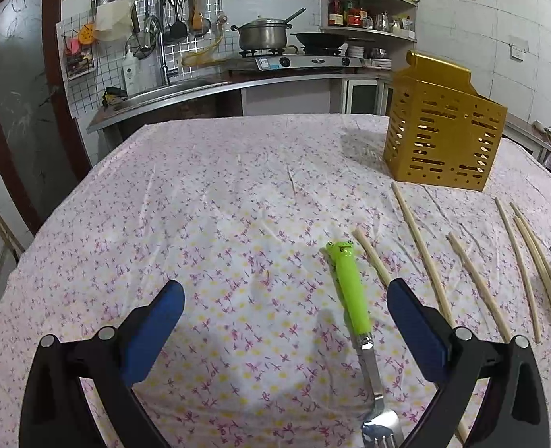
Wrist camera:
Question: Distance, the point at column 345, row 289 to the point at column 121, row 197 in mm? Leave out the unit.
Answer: 271

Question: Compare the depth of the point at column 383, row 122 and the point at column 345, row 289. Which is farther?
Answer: point at column 383, row 122

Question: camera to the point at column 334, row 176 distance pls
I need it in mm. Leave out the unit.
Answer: 280

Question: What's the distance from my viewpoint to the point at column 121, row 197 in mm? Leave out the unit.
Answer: 261

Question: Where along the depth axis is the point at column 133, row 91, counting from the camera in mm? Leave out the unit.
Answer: 993

